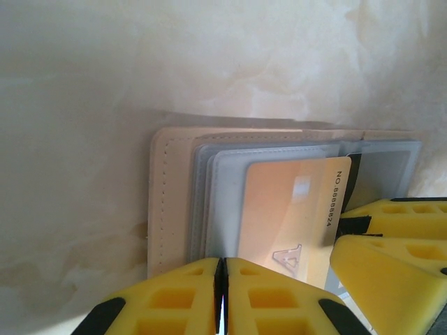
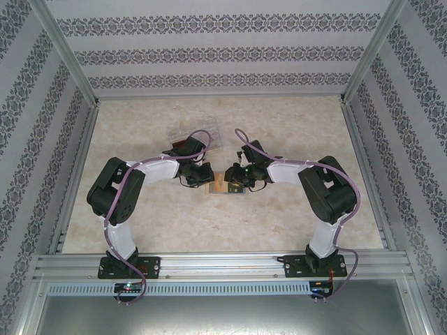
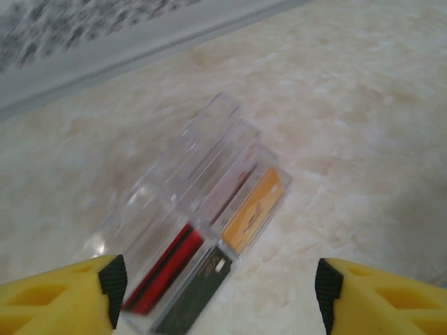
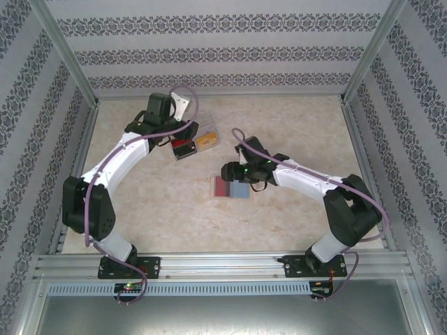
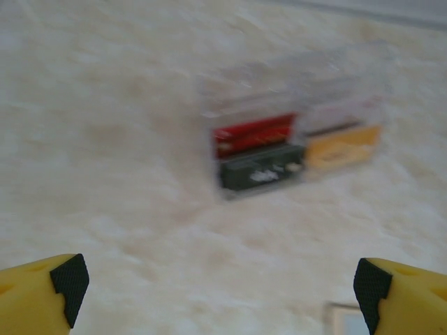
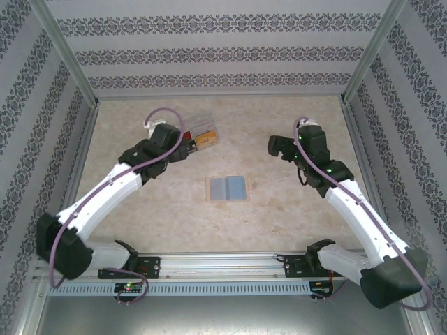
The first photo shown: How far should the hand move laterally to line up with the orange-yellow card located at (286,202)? 2.4 cm to the right
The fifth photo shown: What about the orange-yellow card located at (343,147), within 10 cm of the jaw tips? No
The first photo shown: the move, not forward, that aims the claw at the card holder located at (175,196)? 1.4 cm to the left; 2.7 cm up
